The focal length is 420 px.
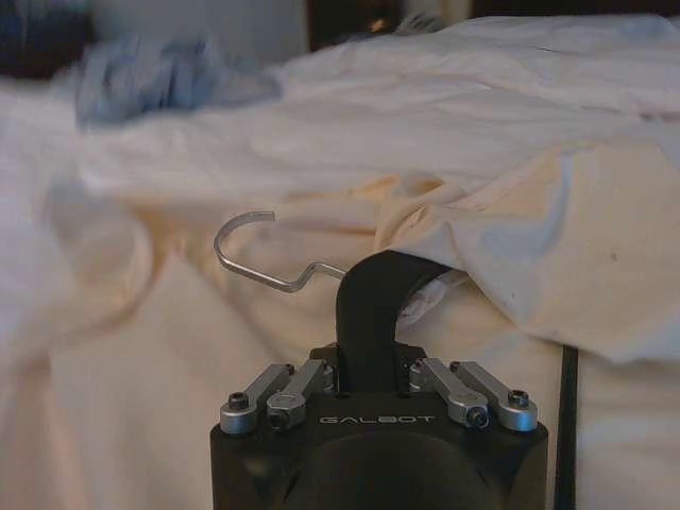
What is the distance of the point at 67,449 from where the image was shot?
0.580 feet

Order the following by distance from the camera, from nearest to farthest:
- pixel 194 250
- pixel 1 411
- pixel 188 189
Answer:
pixel 1 411, pixel 194 250, pixel 188 189

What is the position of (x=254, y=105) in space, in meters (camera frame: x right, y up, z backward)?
(-0.170, 0.301, -0.812)

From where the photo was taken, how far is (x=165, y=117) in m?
0.746

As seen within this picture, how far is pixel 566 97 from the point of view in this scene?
709 mm

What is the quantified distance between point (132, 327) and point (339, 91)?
2.651ft

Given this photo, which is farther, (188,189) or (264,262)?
(188,189)

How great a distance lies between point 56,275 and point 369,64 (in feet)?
3.616

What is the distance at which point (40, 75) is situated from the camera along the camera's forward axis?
2223mm

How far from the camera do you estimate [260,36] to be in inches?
127.00

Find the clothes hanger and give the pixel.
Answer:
[373, 308]

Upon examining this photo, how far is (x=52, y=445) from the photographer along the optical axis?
7.05 inches

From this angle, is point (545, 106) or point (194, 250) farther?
point (545, 106)

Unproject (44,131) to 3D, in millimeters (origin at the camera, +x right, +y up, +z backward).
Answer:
(-506, 220, -704)

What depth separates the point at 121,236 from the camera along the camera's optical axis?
0.283 m

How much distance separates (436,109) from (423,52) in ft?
1.546

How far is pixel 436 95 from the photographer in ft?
2.531

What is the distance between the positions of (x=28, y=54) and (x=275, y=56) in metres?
1.695
